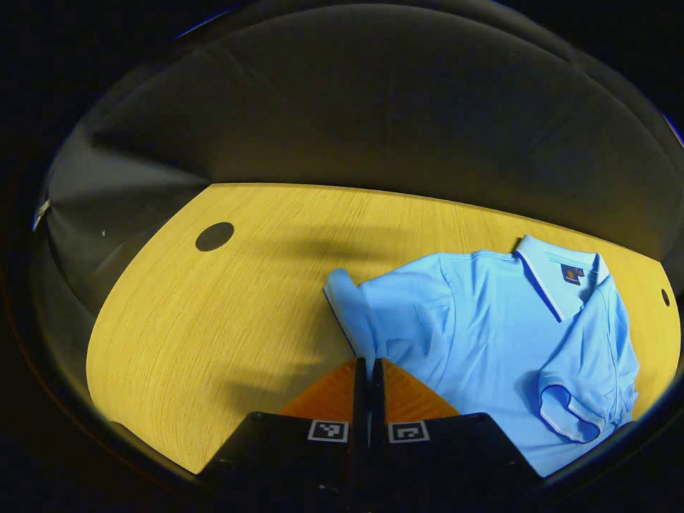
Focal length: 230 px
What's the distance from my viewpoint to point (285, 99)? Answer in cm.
Approximately 16.6 cm.
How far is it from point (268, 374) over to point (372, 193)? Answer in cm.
Approximately 24.8 cm.
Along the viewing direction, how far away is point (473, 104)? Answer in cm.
Approximately 12.5 cm.
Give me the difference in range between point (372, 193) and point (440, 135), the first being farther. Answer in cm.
Approximately 10.2 cm.
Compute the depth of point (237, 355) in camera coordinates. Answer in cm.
Approximately 15.4 cm.
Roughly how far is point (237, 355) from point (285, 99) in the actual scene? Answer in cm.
Approximately 26.2 cm.
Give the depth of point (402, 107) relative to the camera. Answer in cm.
Approximately 15.3 cm.
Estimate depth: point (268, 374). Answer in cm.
Approximately 14.6 cm.
